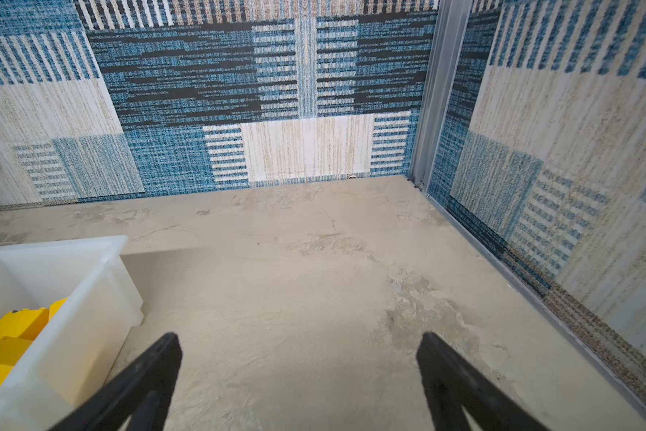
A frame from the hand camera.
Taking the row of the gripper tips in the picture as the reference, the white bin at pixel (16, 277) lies above it.
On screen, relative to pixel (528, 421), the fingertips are higher.
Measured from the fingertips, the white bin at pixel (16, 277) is 28 centimeters away.
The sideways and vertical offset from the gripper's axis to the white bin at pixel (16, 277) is 25 centimeters to the left and 6 centimeters down.
